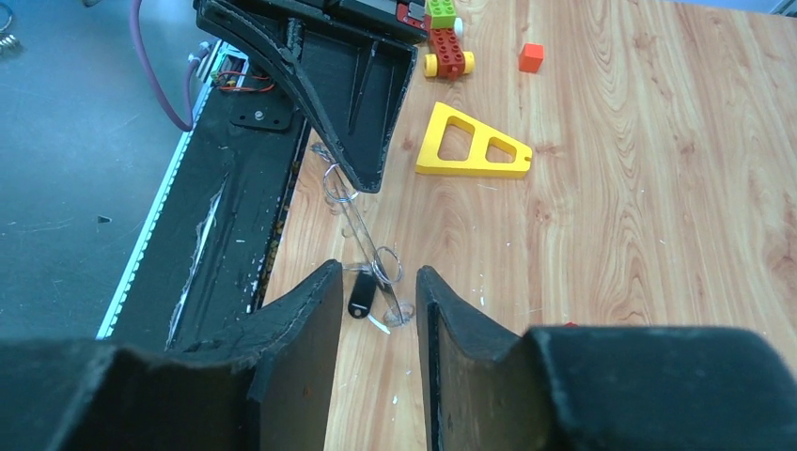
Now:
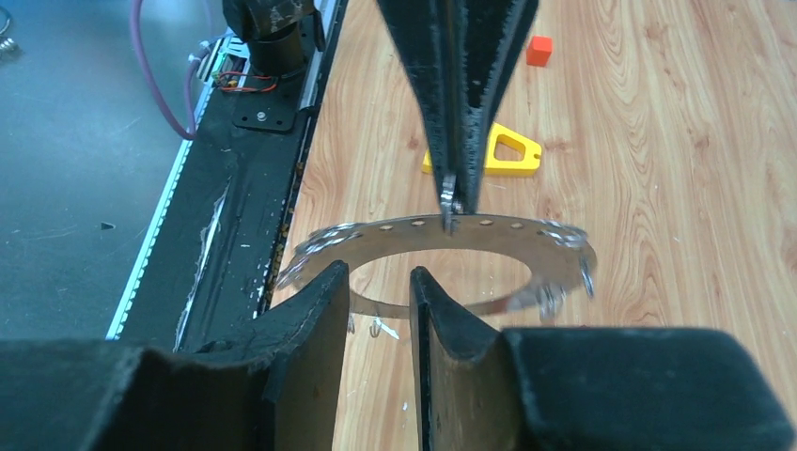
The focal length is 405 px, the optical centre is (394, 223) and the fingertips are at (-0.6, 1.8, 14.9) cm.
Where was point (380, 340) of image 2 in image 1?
[371, 336]
